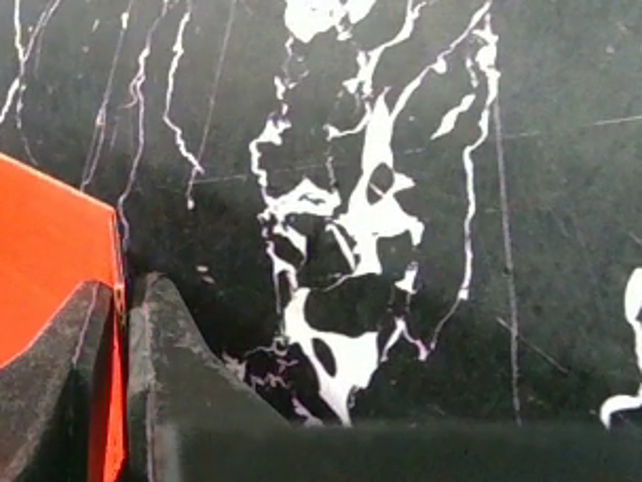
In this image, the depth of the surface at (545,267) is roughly 19.1 centimetres.
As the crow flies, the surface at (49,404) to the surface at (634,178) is 12.8 centimetres.
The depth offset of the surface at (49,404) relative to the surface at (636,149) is -9.2 centimetres.
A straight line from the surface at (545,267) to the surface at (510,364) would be 2.1 centimetres long.
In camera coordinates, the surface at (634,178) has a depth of 18.1 centimetres.
